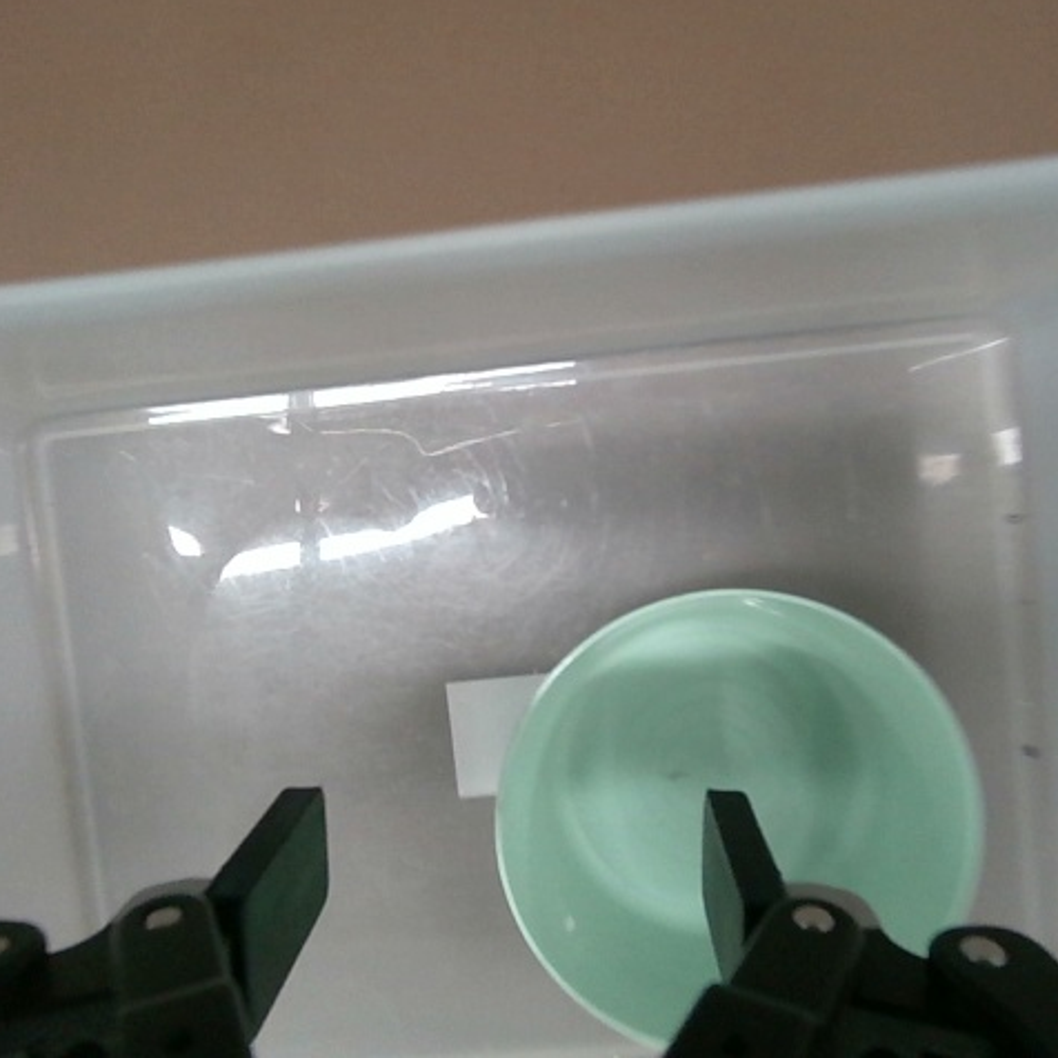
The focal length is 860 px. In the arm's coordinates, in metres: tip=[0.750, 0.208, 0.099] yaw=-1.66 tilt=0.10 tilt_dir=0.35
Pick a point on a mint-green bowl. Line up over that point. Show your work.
Mint-green bowl: pixel (770, 696)
Going straight down, the gripper lands at: (541, 759)
Error right in the image: about 0.066 m
Error up in the image: about 0.013 m
Image right, in the arm's axes = (cos(yaw), sin(yaw)) = (cos(-1.66), sin(-1.66)) = (-0.089, -0.996)
Image up, in the arm's axes = (-sin(yaw), cos(yaw)) = (0.996, -0.089)
Move = error right * image right + error up * image up = 0.066 * (-0.089, -0.996) + 0.013 * (0.996, -0.089) = (0.007, -0.067) m
Goal = tip + move = (0.750, 0.208) + (0.007, -0.067) = (0.757, 0.141) m
Distance to move = sqrt(0.007^2 + (-0.067)^2) = 0.067 m
Lined up before moving (within 0.02 m)? 0.067 >= 0.02, so no
